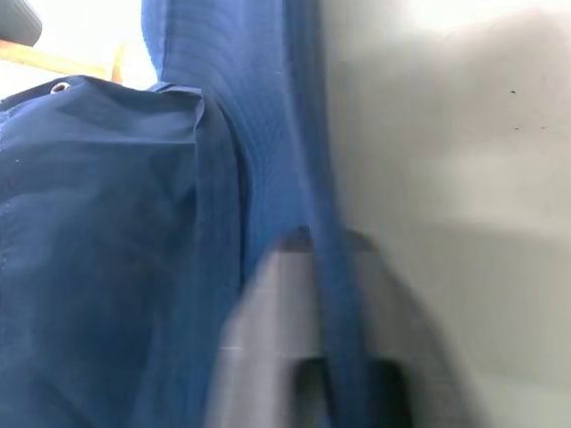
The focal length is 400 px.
### I'd like the distance from the camera to the surface at column 164, row 38. Roughly is fine.
Seen from the camera, the surface at column 164, row 38 lies at a depth of 16 centimetres.

### From the camera's point of view, is the surface at column 310, row 280 or the surface at column 518, row 124 farther away?
When the surface at column 518, row 124 and the surface at column 310, row 280 are compared by camera distance, the farther is the surface at column 518, row 124.

### Can you measure the surface at column 326, row 403 to the surface at column 50, row 96? Roughly is fine.
Between the surface at column 326, row 403 and the surface at column 50, row 96, the distance is 16 centimetres.

### Depth of the surface at column 326, row 403 from the viewer? Roughly is fine.
The camera depth at the surface at column 326, row 403 is 6 centimetres.

### From the camera's point of view, is the surface at column 50, row 96 or the surface at column 329, row 408 farther away?
Of the surface at column 329, row 408 and the surface at column 50, row 96, the more distant from the viewpoint is the surface at column 50, row 96.

### Please report the distance between the lens and the surface at column 309, row 280. Roughly is fine.
The z-distance from the camera to the surface at column 309, row 280 is 7 centimetres.

